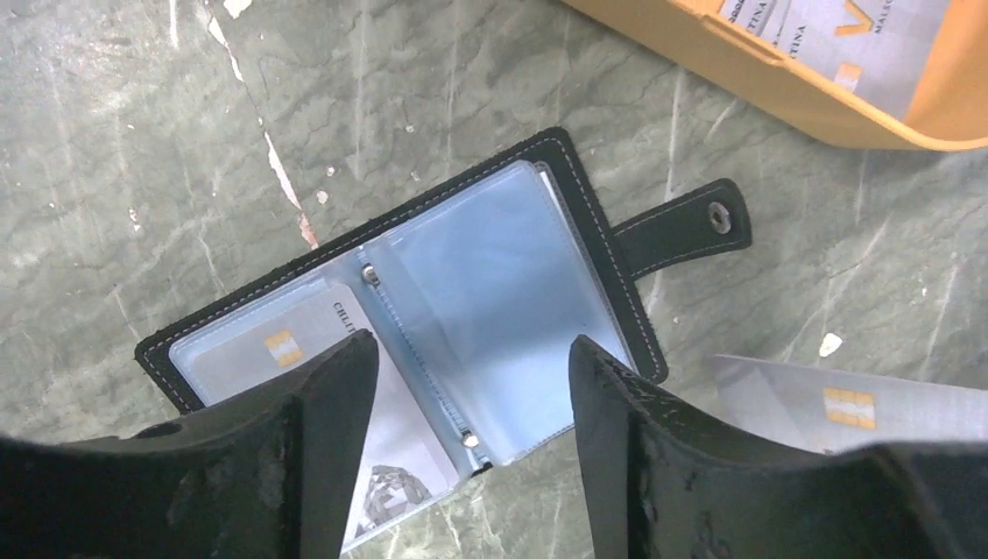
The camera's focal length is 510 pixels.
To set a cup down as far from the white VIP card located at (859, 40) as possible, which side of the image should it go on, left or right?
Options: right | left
left
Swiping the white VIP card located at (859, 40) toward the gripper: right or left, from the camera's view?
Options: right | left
left
